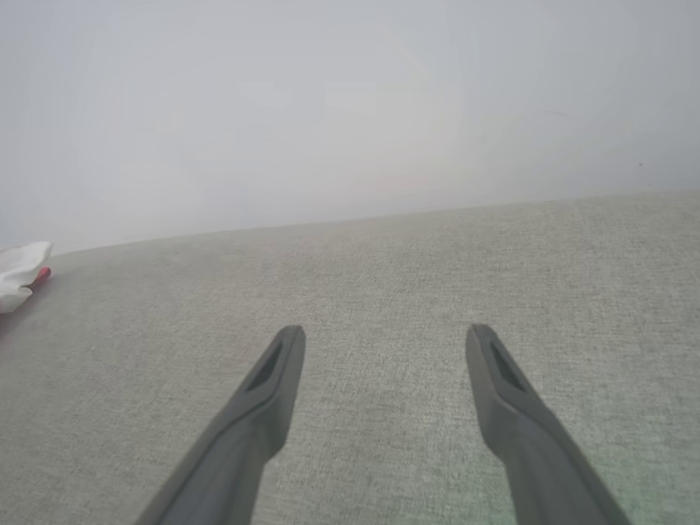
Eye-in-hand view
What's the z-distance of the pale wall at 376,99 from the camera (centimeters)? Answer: 44.0
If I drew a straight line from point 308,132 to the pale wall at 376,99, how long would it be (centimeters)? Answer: 9.5
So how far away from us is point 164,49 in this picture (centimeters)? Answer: 48.1
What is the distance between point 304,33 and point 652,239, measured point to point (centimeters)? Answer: 38.3
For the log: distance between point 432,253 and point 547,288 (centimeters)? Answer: 7.7
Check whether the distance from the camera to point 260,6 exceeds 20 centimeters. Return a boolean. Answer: True
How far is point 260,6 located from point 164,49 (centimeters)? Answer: 14.0
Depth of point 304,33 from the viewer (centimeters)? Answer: 42.4
